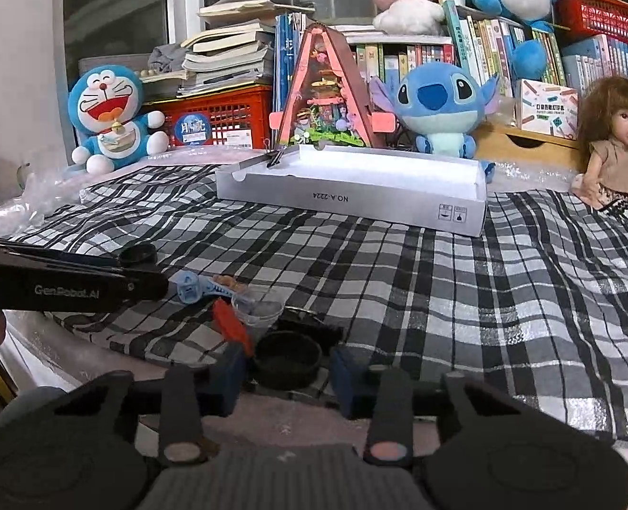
[request] Which is closer to where the photo was taken from, pixel (218,272) or pixel (535,156)?
[reply] pixel (218,272)
[request] Estimate how far from the lens the small black cup at (288,359) is.
[reply] approx. 0.149 m
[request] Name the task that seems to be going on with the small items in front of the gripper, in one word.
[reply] Sorting
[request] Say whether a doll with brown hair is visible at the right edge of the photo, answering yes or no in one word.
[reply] Yes
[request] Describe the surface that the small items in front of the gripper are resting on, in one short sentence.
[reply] They are on a surface covered with a black, white and grey plaid cloth.
[request] pixel (180,224) or pixel (111,189) nearer to camera
[reply] pixel (180,224)
[request] If I'm looking through this camera, how far away is pixel (515,173)?
[reply] approx. 0.534 m
